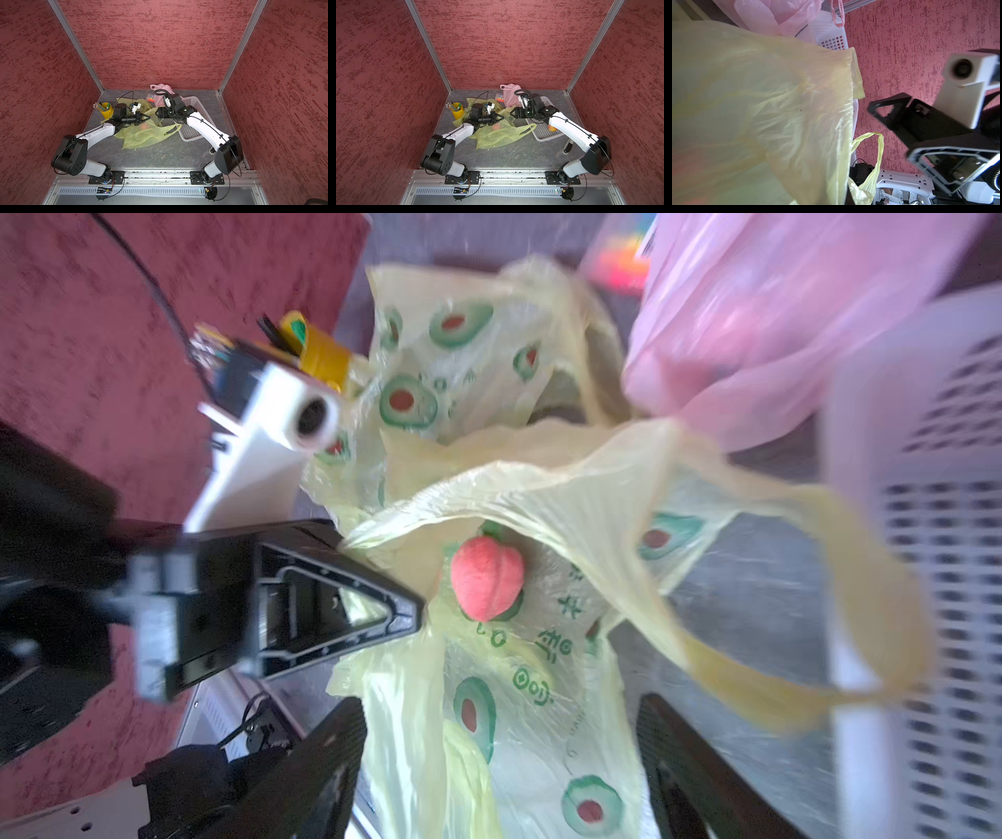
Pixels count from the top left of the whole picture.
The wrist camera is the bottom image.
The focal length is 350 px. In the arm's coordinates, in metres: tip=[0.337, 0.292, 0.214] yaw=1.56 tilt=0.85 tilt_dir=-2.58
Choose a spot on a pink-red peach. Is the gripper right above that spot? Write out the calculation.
Pink-red peach: pixel (485, 576)
Where the gripper would land: (643, 647)
Error right in the image ≈ -0.095 m
Error up in the image ≈ 0.047 m
Image right, in the arm's axes = (cos(yaw), sin(yaw)) = (cos(1.56), sin(1.56)) = (0.011, 1.000)
Image up, in the arm's axes = (-sin(yaw), cos(yaw)) = (-1.000, 0.011)
Move = error right · image right + error up · image up = -0.095 · (0.011, 1.000) + 0.047 · (-1.000, 0.011) = (-0.048, -0.094) m
Goal = tip + move = (0.337, 0.292) + (-0.048, -0.094) = (0.289, 0.198) m
Length of the move = √((-0.048)² + (-0.094)²) = 0.106 m
Lined up (within 0.02 m)? 0.106 ≥ 0.02, so no
